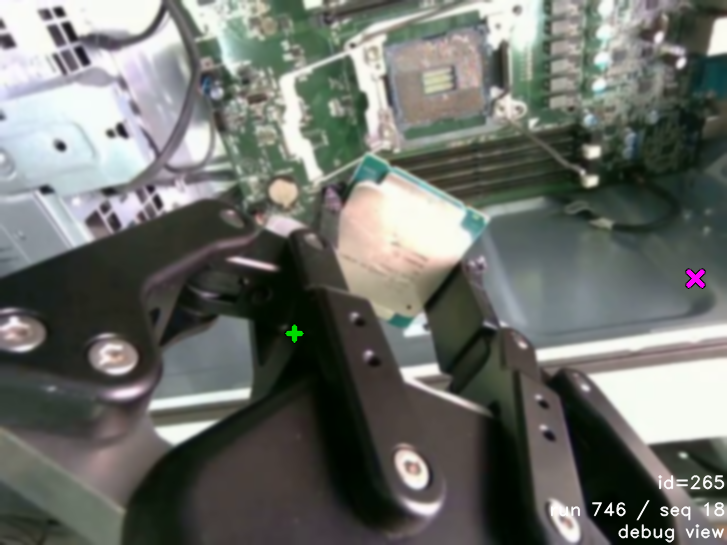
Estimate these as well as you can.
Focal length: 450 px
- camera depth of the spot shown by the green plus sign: 97 mm
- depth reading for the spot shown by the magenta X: 225 mm
